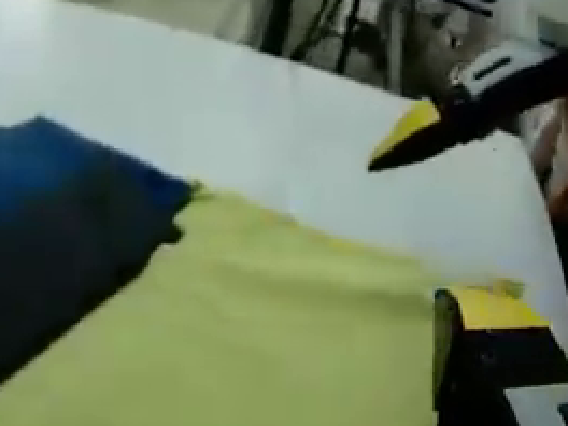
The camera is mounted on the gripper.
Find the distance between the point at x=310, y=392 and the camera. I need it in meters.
It's about 0.203 m away.
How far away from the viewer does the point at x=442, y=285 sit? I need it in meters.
0.282 m, roughly.
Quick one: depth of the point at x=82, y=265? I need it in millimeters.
Roughly 219 mm from the viewpoint.
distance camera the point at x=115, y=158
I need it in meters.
It's about 0.290 m away.
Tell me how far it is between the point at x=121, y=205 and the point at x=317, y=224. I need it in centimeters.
I'd say 12.7 cm.
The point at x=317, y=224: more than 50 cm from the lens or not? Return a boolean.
False
